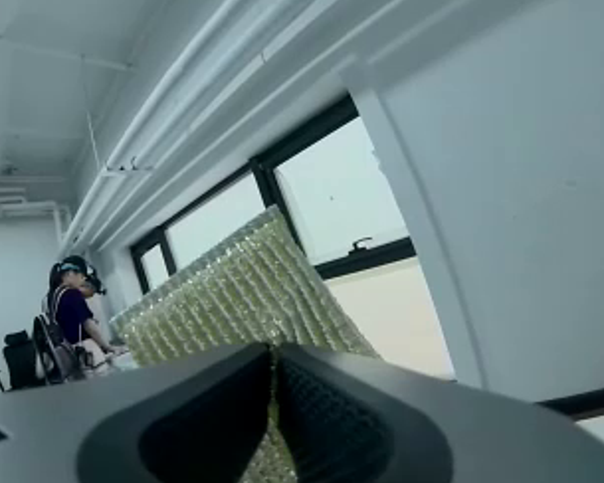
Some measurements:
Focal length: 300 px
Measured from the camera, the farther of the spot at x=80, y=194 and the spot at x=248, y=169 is the spot at x=80, y=194.
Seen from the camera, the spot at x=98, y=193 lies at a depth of two hundred five centimetres.
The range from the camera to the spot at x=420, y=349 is one hundred sixty-two centimetres.
